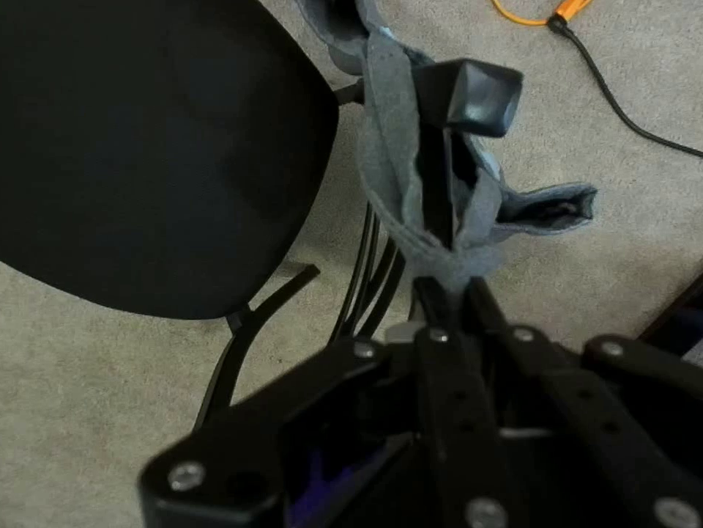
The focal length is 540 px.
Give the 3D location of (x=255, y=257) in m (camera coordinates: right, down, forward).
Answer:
(-0.123, -0.009, 0.690)

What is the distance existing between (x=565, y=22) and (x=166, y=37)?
70.7 centimetres

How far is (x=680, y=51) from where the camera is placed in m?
0.96

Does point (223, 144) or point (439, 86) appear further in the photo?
point (223, 144)

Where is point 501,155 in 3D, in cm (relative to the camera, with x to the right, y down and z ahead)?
(29.5, -21.2, 105.2)

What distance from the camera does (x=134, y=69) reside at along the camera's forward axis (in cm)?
62.1

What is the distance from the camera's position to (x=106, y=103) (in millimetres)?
633

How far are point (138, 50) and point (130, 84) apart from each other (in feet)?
0.13

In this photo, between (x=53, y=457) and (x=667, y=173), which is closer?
(x=667, y=173)

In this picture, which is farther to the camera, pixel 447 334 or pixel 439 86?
pixel 439 86

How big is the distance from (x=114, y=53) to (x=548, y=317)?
3.056ft

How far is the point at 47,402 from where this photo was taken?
53.02 inches

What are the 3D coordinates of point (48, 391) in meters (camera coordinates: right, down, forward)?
(-0.750, 0.317, 1.338)

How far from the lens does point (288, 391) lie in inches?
4.16

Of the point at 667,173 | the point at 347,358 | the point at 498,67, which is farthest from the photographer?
the point at 667,173

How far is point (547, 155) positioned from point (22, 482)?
1528mm

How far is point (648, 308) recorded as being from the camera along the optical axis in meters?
1.10

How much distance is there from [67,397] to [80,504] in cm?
31.8

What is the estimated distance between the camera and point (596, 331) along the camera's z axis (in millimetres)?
1130

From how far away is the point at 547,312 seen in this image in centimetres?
113.1

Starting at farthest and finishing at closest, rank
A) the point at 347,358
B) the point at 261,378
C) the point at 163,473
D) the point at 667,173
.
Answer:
the point at 261,378
the point at 667,173
the point at 347,358
the point at 163,473

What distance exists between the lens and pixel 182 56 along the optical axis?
2.027ft

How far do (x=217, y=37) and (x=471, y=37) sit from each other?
563 mm
